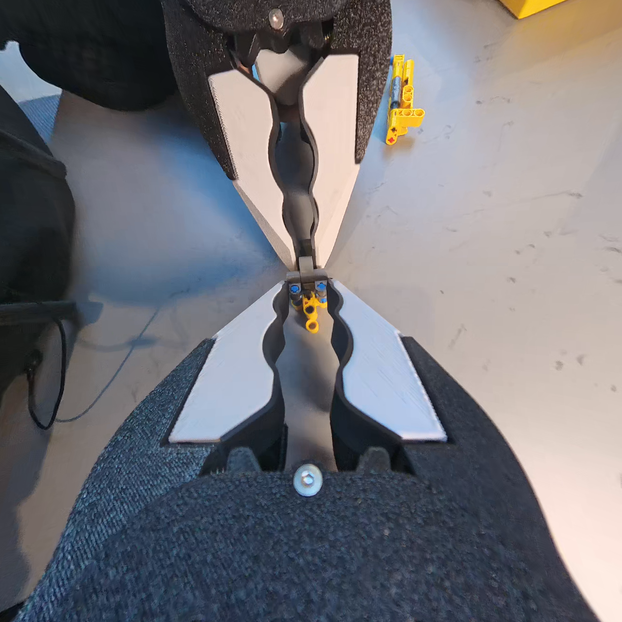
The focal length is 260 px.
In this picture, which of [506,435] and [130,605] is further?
[506,435]

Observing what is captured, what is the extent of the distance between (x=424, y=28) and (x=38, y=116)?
0.361 metres

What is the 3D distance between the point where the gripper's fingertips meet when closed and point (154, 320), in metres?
0.113

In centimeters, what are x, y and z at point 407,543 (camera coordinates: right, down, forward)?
(1.6, 3.9, 4.4)

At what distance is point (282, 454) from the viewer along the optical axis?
0.149m

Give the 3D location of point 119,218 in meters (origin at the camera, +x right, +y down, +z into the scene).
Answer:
(-0.150, -0.073, 0.205)

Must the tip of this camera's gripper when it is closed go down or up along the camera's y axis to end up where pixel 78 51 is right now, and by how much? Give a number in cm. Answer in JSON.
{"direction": "up", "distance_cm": 20.9}

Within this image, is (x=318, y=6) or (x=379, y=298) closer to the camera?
(x=318, y=6)

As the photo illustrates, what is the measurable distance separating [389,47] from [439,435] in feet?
0.482

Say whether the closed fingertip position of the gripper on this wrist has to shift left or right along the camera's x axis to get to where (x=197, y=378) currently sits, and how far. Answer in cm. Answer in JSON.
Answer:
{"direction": "left", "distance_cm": 3.4}

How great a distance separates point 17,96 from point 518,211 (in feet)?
1.504

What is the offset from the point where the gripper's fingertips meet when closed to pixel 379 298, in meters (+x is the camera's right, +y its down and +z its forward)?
(0.044, 0.006, 0.015)

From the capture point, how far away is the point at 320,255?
15.4 cm

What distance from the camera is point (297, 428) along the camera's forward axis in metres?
0.153

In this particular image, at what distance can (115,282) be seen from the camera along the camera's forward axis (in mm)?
190

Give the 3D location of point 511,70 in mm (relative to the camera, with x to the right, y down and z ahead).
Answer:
(157, -188, 204)

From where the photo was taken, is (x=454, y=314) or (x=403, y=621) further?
(x=454, y=314)

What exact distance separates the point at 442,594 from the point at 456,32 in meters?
0.346

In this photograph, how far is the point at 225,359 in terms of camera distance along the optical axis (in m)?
0.085

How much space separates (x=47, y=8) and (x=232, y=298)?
10.65 inches

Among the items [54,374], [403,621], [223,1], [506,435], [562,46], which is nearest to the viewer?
[403,621]

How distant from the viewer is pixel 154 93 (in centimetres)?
22.7

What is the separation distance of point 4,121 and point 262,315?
244 millimetres

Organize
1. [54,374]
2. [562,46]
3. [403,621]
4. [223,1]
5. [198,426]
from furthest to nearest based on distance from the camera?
[562,46], [54,374], [223,1], [198,426], [403,621]

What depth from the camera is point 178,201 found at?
0.668ft

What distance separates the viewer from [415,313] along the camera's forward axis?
0.163 m

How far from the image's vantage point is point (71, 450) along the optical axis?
0.162 meters
